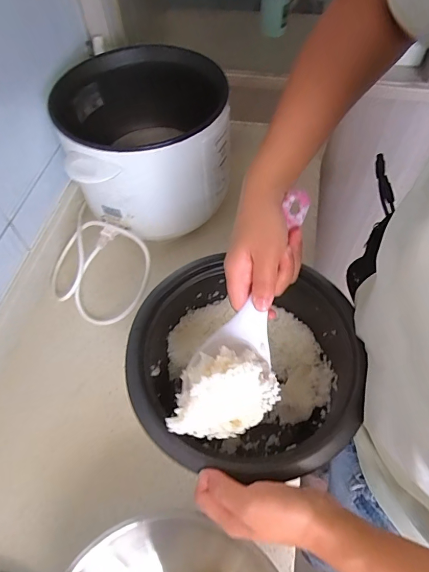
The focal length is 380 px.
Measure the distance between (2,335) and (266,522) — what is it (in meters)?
0.394

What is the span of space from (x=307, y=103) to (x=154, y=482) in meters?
0.418

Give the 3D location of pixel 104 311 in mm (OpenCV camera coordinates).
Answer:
(-160, 38, 545)

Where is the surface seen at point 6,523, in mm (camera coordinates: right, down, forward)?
(-219, 250, 389)

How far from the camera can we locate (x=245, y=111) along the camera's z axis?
0.654m

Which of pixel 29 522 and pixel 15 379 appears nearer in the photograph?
pixel 29 522

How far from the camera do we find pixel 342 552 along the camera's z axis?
25.7 centimetres

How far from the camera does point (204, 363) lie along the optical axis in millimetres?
324

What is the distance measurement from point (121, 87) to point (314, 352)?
497 millimetres

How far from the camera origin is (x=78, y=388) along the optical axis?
0.475m

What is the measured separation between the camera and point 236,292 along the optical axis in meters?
0.347

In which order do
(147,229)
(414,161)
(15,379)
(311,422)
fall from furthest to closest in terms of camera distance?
(414,161), (147,229), (15,379), (311,422)

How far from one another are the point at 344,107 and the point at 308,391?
0.993 ft

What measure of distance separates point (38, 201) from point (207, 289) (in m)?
0.314

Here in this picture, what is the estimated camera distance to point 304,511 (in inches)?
10.66

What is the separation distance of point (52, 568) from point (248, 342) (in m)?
0.303

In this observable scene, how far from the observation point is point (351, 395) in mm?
356

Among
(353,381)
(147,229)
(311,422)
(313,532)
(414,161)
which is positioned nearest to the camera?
(313,532)

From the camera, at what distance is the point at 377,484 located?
34.1cm

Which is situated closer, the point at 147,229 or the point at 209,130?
the point at 209,130

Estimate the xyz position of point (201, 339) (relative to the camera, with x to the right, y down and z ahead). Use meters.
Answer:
(-0.017, 0.070, 0.489)

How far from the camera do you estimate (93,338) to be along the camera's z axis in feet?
1.696
